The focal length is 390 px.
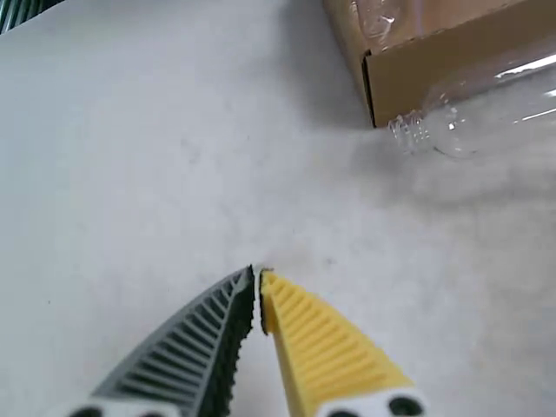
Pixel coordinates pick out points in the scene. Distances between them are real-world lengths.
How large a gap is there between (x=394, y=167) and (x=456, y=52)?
0.053 meters

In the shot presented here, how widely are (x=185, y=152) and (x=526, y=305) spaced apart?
0.178 m

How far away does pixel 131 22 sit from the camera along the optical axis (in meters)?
0.282

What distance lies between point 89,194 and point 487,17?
0.703 feet

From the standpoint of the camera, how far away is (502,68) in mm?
168

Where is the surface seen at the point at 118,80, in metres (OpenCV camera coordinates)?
(-0.101, -0.082, 0.262)

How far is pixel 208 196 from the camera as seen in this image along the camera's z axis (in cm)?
20.9

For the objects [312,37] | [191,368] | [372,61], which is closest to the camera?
[191,368]

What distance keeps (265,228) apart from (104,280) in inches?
3.50

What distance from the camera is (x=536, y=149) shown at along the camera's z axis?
0.168m

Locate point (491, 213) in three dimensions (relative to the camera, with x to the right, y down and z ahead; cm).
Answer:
(9.1, 0.4, 16.3)

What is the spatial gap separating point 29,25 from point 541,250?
37.2cm

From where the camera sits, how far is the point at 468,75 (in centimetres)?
16.8

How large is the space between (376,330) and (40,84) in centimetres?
27.5

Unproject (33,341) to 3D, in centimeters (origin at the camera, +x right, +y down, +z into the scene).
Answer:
(-12.0, 7.0, 20.0)

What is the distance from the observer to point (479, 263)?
157mm

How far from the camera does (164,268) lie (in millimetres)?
198

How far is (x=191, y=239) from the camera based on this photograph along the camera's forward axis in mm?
201

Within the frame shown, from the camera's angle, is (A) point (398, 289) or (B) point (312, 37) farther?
(B) point (312, 37)

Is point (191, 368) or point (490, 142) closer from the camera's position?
point (191, 368)

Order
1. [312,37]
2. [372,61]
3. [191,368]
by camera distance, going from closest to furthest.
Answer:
[191,368], [372,61], [312,37]

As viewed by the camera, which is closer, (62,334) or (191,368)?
(191,368)

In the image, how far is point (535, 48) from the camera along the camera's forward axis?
162 millimetres
